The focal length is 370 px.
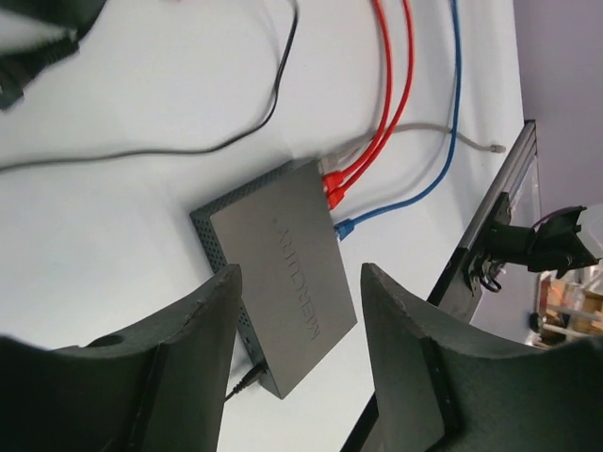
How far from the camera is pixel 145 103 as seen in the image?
20.6 centimetres

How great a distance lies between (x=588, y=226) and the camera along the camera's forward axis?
1.750 feet

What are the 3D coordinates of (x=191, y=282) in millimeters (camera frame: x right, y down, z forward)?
(-74, 35, 241)

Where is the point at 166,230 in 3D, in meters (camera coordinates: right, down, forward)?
(-0.085, 0.001, 0.225)

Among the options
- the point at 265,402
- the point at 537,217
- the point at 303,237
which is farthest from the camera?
the point at 537,217

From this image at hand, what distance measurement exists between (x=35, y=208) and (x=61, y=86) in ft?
0.200

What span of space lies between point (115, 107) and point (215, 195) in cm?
7.8

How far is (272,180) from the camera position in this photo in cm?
25.2

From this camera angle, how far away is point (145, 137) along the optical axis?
209 mm

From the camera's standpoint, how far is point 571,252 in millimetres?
534

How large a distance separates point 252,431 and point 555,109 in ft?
2.626

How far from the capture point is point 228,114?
0.245m

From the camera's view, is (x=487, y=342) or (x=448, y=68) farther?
(x=448, y=68)

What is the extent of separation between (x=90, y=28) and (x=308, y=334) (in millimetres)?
241

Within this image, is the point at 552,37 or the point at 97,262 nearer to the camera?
the point at 97,262

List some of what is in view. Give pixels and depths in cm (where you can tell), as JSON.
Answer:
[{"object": "switch port", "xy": [330, 202], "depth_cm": 31.7}, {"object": "blue cable", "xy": [453, 142]}]

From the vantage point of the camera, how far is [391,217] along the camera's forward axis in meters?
0.406

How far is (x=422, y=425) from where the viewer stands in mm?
75
